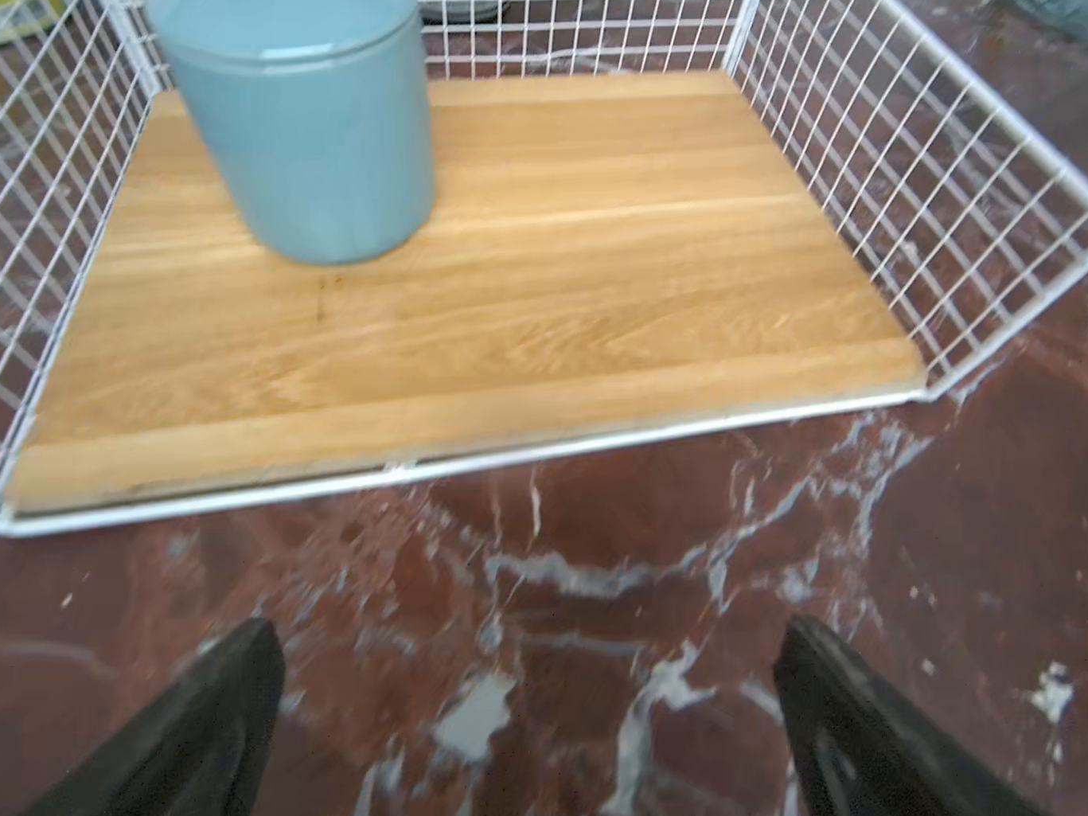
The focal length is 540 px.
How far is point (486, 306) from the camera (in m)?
0.194
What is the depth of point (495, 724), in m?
0.135
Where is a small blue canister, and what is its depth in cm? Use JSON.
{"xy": [284, 13], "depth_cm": 13.5}
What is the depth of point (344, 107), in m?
0.150
